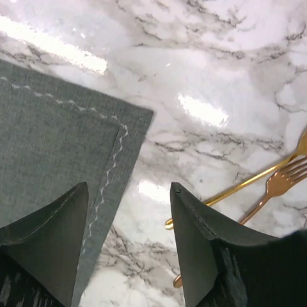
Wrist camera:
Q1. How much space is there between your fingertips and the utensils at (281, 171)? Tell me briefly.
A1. About 0.182 meters straight-line.

